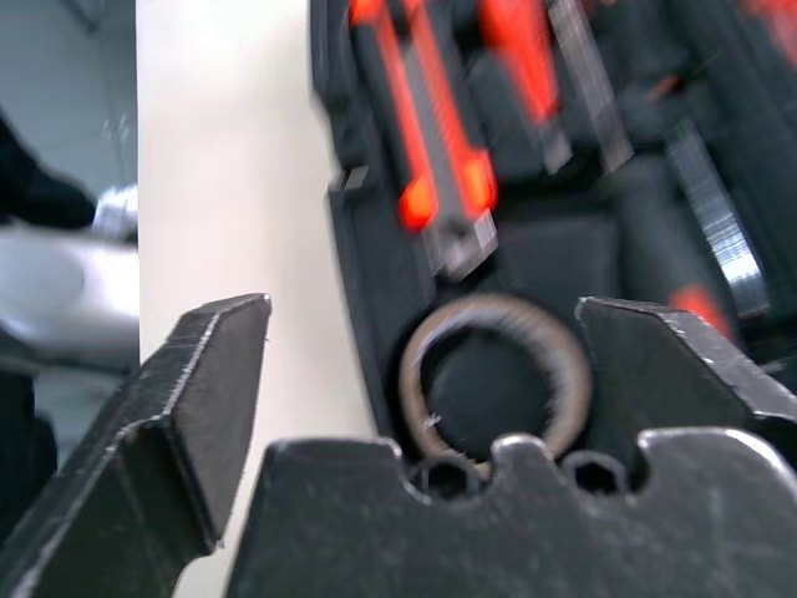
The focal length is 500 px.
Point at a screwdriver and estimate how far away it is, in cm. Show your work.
Location: (414, 75)
Edge pixels: (389, 145), (477, 122)
Span in pixels = sqrt((477 - 389)^2 + (145 - 122)^2) = 91 px
Physical span: about 3.2 cm
Depth = focal length * physical span / span in pixels = 500 * 3.2 / 91 = 17.6 cm
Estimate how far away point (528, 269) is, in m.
0.15
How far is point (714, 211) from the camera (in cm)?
15.8
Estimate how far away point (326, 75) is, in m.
0.18
